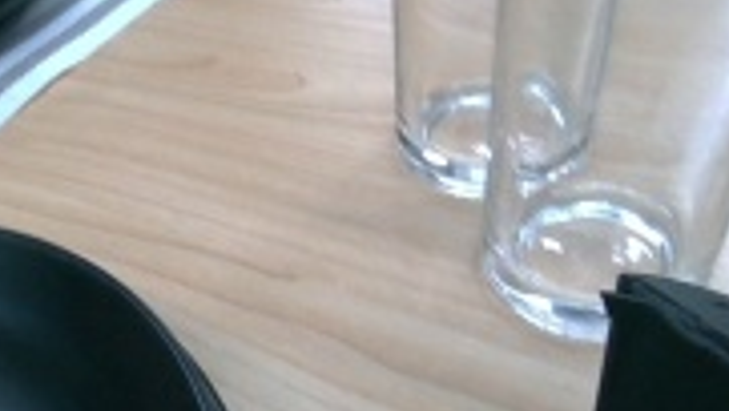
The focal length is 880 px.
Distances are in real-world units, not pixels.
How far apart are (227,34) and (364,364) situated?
187 mm

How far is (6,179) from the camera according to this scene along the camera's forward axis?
302mm

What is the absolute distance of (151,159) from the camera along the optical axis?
307mm

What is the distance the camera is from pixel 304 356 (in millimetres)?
238

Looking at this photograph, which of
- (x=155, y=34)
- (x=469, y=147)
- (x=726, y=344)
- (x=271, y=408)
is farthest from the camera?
(x=155, y=34)

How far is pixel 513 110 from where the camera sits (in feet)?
0.685

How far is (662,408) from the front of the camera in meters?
0.092

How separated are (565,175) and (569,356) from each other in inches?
2.13

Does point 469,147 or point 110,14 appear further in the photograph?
point 110,14

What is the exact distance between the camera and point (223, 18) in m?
0.381

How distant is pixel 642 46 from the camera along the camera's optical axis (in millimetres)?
183

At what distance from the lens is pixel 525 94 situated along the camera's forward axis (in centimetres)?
20.3

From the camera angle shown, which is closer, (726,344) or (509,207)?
(726,344)

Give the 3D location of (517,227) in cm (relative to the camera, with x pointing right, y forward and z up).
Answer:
(3.6, 22.9, -0.6)

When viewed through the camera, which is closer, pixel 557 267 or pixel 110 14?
pixel 557 267

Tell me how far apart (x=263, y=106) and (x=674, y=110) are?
0.552ft

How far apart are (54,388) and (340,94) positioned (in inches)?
6.62

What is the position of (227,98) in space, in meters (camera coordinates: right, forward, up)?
(-0.053, 0.335, 0.041)

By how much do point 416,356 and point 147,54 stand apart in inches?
7.62

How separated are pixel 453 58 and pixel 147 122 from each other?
0.126m

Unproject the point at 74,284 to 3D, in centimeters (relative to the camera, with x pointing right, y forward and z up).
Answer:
(-7.3, 21.1, -2.0)

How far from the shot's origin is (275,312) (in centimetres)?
25.0

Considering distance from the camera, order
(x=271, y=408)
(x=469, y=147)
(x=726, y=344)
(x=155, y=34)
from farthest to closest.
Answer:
(x=155, y=34) > (x=469, y=147) > (x=271, y=408) > (x=726, y=344)
